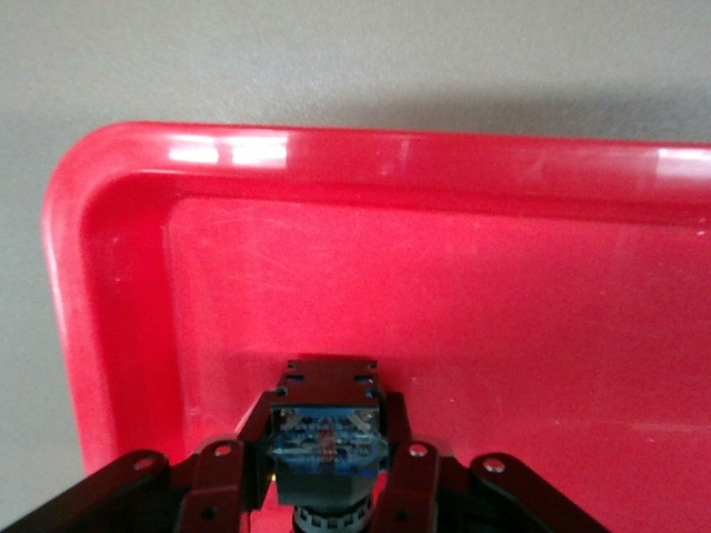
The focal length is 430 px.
Let me know the depth of the red tray at (x=122, y=278). Measure in inches. Digits only. 6
Let me know the depth of the spot at pixel (x=139, y=460). Measure in inches. Digits only. 4
Let me know the depth of the spot at pixel (x=402, y=321). Measure in inches. Digits only. 6
Let me know the depth of the spot at pixel (x=676, y=280). Measure in inches. Digits only. 5
Let me know the depth of the spot at pixel (x=311, y=443). Measure in inches. Digits only. 5
Let me know the depth of the spot at pixel (x=141, y=275). Measure in inches. Digits only. 6
Please determine how far apart the red tray at (x=122, y=278) and the spot at pixel (x=676, y=280) are. Measure in inches. Digits only. 7
